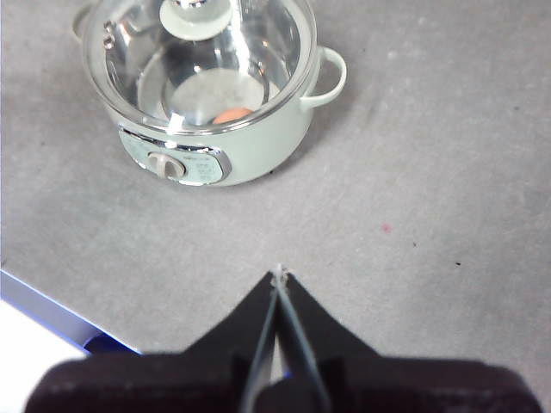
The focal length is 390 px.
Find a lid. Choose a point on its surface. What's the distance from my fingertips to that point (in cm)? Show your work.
Where the fingertips would meet: pixel (282, 280), depth: about 13.4 cm
Lid: pixel (182, 66), depth: about 50.4 cm
Forward = object depth - fingertip depth = 50.4 - 13.4 = 37.0 cm
Right of the fingertips: about -12.8 cm
Down from the fingertips: about -20.6 cm
Straight-line distance = sqrt(forward^2 + right^2 + down^2) = sqrt(37.0^2 + (-12.8)^2 + (-20.6)^2) = 44.2 cm
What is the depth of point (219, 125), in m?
0.370
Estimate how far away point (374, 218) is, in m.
0.473
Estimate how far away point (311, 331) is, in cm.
8.9
